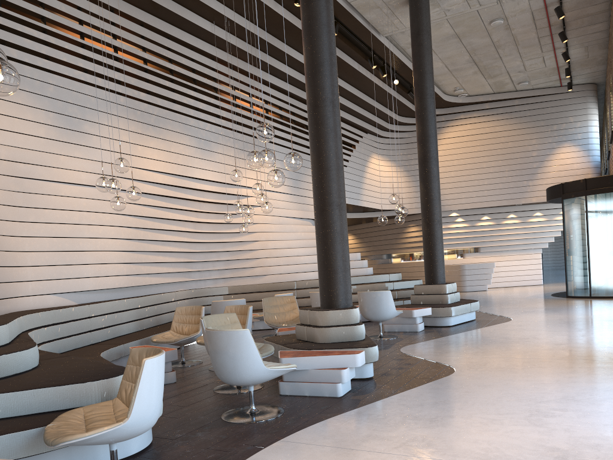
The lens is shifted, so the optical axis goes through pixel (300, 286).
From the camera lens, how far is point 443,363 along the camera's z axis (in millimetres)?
6011

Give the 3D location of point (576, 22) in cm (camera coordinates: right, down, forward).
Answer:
(606, -582, 1161)

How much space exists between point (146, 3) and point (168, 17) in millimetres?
529

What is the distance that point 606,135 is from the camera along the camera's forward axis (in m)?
17.4

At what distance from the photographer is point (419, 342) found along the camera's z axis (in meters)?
7.67

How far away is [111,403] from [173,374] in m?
2.58

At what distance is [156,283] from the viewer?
8.88 m

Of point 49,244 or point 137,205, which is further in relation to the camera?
point 137,205

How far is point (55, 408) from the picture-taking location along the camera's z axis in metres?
3.44

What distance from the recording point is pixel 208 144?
956cm

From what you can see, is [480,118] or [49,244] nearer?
[49,244]

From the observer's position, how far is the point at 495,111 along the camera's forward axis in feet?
54.6

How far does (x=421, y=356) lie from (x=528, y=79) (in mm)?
12225

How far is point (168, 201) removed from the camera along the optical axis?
8.82 meters

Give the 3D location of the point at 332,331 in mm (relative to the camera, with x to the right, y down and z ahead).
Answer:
(350, 483, 5742)

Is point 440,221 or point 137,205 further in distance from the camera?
point 440,221

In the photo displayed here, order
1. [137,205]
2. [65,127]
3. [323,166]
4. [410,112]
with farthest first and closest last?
[410,112] → [137,205] → [65,127] → [323,166]

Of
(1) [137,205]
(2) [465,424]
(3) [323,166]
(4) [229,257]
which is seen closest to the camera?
(2) [465,424]

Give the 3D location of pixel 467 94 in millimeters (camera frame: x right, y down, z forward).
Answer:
(5179, -5941, 16322)

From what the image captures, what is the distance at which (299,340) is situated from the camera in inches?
243

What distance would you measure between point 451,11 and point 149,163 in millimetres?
6704

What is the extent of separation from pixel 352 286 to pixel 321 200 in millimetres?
5566

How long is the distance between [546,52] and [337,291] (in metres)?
11.0
